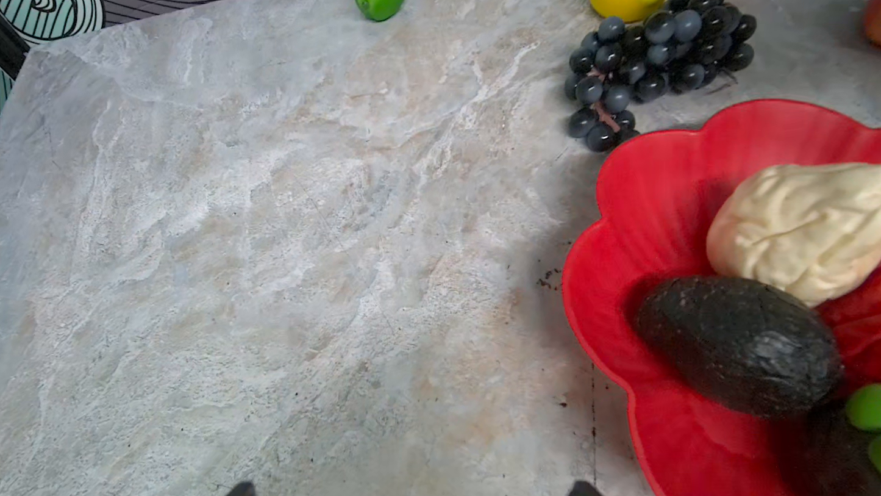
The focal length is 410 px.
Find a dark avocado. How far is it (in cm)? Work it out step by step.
Location: (745, 343)
Edge pixels: (712, 399), (769, 286)
Span in the image = √((769 − 712)² + (399 − 286)²) = 127 px
Actual span ≈ 5.7 cm
Depth = focal length × actual span / span in the image = 410 × 5.7 / 127 = 18.4 cm
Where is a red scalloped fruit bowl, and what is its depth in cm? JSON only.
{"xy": [669, 178], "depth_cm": 25.1}
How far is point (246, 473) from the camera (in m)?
0.234
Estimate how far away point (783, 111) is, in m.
0.245
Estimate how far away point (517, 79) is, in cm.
35.8
